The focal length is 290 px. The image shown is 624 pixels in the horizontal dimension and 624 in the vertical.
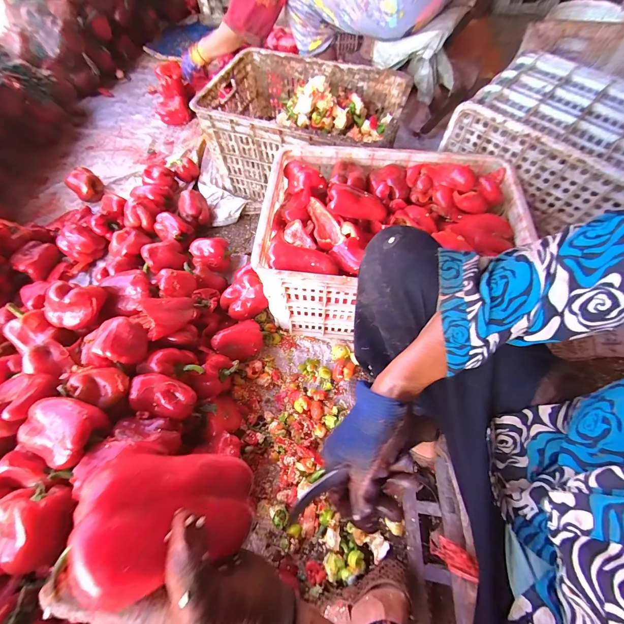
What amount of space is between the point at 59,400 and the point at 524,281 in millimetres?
666

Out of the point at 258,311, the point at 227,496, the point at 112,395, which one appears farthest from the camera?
the point at 258,311

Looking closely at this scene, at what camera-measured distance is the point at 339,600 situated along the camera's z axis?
478 millimetres

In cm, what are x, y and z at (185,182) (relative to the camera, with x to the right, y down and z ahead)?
(-42.6, -43.7, 97.4)

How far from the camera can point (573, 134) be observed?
0.572m

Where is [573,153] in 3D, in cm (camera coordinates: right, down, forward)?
(50.2, -30.4, 55.4)

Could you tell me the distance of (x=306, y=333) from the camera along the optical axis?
738 millimetres

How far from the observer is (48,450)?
44.3 centimetres

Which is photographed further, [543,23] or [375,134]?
[543,23]

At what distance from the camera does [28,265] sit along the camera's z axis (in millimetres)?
766

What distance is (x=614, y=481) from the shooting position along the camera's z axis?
206 mm

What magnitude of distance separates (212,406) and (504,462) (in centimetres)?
50.3

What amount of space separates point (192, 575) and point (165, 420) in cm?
38.1

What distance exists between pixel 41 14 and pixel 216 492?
1.798m

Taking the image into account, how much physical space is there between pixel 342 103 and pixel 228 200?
17.79 inches

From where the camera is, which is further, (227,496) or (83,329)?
(83,329)

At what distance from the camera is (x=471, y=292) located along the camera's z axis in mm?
284

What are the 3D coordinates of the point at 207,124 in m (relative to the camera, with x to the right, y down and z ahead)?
(-0.284, -0.506, 0.780)

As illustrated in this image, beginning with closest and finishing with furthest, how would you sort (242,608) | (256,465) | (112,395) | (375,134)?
(242,608), (112,395), (256,465), (375,134)

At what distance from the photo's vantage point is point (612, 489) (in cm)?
20.7

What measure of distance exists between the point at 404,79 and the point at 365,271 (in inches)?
31.49

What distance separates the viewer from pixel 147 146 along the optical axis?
43.65 inches
